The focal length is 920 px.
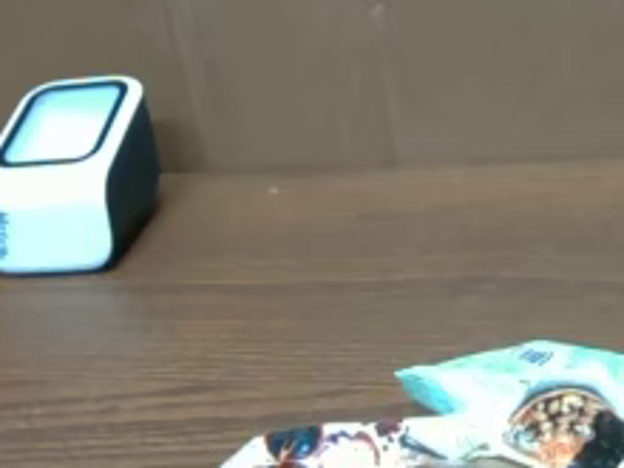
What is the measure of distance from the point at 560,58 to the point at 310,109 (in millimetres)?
180

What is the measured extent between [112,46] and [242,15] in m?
0.11

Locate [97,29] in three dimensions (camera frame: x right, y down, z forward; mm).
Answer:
(-155, -150, 684)

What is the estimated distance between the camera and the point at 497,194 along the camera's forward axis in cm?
58.8

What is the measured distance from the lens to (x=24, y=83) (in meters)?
0.73

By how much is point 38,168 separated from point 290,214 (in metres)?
0.16

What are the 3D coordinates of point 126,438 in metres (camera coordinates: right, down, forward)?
(-0.083, 0.092, 0.430)

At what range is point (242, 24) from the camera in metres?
0.65

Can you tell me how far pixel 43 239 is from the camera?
1.897 ft

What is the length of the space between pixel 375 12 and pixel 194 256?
0.658 feet

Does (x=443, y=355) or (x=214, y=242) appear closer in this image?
(x=443, y=355)

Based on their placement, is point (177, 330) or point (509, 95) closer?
point (177, 330)

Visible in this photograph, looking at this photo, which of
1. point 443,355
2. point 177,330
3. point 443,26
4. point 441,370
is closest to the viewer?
point 441,370

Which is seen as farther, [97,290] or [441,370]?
[97,290]

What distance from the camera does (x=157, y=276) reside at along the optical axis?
568 mm

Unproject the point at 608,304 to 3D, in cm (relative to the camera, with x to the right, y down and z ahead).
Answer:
(14.9, 3.5, 45.2)

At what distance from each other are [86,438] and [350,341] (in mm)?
132

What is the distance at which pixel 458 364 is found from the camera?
1.203 feet

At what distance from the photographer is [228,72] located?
667mm

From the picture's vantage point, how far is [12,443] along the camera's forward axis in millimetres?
442

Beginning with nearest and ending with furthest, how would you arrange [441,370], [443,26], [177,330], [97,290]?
1. [441,370]
2. [177,330]
3. [97,290]
4. [443,26]

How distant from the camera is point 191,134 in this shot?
70.1 cm

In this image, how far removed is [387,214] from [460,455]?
0.31m
